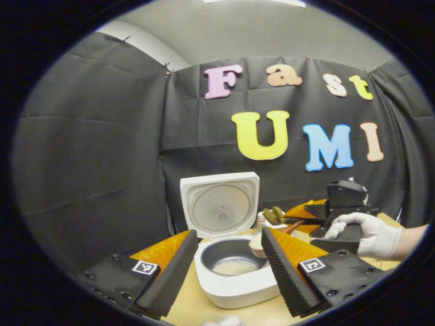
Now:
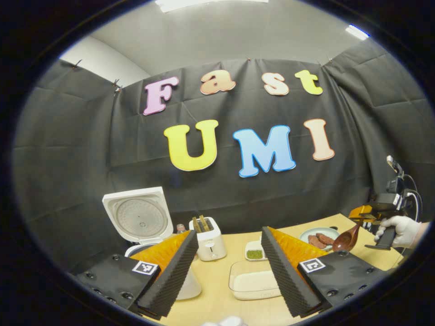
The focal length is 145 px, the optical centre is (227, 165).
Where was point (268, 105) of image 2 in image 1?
[331, 104]
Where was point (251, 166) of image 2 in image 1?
[317, 161]
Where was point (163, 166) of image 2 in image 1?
[225, 153]
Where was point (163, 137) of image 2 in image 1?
[230, 123]
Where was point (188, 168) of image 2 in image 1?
[257, 157]
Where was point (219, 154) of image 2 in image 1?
[288, 146]
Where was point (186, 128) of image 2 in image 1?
[257, 115]
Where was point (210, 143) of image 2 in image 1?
[281, 133]
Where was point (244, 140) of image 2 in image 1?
[313, 135]
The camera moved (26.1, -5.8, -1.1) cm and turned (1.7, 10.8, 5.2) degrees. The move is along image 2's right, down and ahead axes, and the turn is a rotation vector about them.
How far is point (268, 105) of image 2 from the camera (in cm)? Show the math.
Same point in image 1: (331, 104)
Lens distortion: too large to triangulate
Depth ≈ 90.0 cm
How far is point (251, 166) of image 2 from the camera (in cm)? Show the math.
Same point in image 1: (317, 161)
Lens distortion: too large to triangulate
Depth ≈ 89.5 cm
